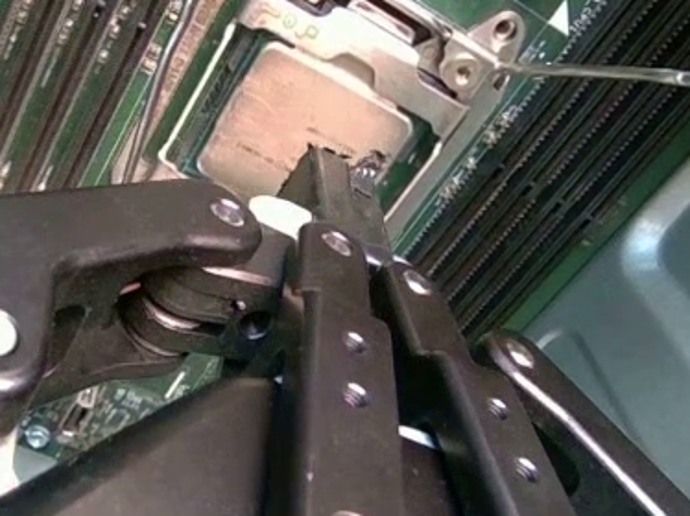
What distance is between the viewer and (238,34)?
0.168 meters

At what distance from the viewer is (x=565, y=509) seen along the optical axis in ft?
0.279

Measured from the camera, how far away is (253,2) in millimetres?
158

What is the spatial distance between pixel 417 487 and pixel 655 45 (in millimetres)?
136

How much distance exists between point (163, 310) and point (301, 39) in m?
0.081

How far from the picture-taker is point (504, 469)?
85 mm

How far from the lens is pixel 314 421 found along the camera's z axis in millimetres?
76

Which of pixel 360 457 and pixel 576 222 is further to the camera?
pixel 576 222

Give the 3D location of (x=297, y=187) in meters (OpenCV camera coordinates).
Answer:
(-0.010, -0.015, 0.156)

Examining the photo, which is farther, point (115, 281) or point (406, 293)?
point (406, 293)

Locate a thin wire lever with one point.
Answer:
(661, 80)

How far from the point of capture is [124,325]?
109mm

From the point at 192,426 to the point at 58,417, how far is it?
0.537 feet

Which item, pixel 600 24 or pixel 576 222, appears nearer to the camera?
pixel 600 24

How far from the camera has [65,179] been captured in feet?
0.597

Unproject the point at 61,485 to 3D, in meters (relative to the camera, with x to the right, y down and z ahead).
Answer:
(-0.025, 0.020, 0.062)

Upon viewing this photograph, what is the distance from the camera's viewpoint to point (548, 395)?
115 mm
